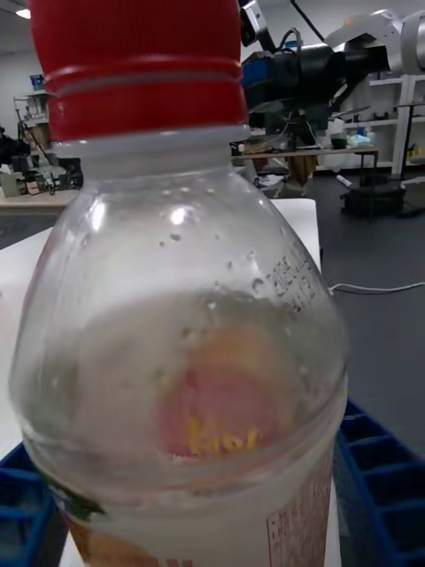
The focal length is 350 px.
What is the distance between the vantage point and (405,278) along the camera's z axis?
7.419ft

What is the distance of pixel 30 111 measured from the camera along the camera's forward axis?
6.978m

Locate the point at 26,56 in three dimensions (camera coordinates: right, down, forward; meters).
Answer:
(-3.662, -4.548, 6.828)

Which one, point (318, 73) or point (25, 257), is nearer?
point (318, 73)

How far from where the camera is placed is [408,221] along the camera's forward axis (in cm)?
321.4

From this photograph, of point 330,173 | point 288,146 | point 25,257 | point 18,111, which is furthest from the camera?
point 18,111

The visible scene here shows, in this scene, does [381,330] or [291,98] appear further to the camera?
[381,330]

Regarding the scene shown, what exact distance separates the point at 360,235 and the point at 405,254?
1.914 ft

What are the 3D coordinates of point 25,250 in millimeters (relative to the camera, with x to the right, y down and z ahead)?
(-357, -69, 665)

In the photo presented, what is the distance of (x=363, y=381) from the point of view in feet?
4.869

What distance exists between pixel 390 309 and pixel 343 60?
1708 mm

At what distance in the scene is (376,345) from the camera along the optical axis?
66.49 inches

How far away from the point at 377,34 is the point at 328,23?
608.7cm

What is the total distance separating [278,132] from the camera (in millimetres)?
3518

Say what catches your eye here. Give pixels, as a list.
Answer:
- bottle (186,337)

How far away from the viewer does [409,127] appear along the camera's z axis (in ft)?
12.830

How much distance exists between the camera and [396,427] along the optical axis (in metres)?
1.248

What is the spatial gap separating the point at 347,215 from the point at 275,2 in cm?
427.2
